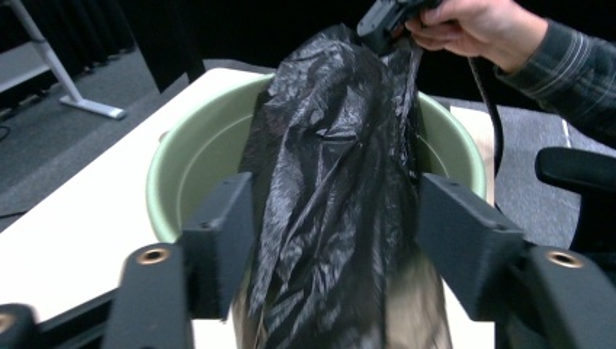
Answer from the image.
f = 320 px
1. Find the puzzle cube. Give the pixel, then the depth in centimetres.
This photo doesn't show any puzzle cube.
